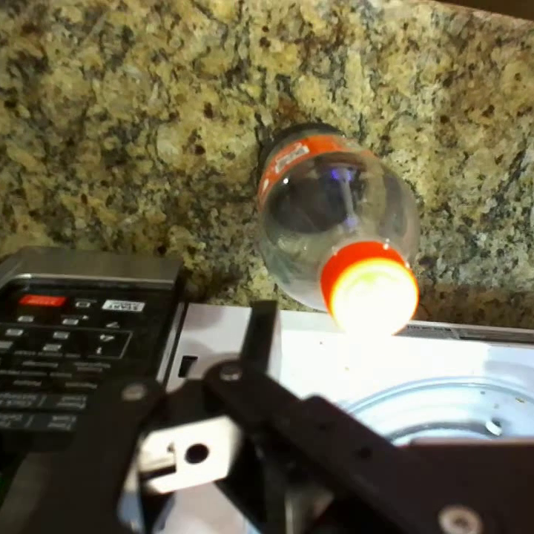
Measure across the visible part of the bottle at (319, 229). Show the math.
Real size ~ 6.8 cm
Opposite edges: (259, 229), (417, 229)
Size in the image = 417 - 259 = 158 px
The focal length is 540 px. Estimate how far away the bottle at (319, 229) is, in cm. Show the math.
Distance = focal length * real size / size in the image = 540 * 6.8 / 158 = 23.2 cm
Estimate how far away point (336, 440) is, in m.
0.087
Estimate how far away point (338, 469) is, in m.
0.081
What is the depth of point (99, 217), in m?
0.369
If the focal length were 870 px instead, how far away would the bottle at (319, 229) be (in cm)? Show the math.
Distance = focal length * real size / size in the image = 870 * 6.8 / 158 = 37.4 cm
